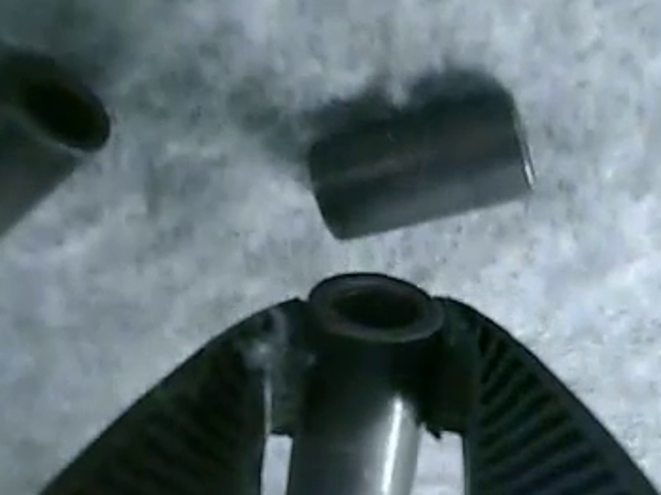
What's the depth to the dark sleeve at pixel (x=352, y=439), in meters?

0.119 meters.

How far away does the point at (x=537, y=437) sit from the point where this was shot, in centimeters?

9.8 centimeters.

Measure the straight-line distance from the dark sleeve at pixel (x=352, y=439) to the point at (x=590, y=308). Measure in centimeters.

7.6 centimeters.

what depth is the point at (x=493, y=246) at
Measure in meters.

0.163 meters.

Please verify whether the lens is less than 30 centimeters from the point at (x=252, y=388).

Yes.

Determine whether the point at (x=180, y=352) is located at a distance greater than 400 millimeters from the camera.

No.

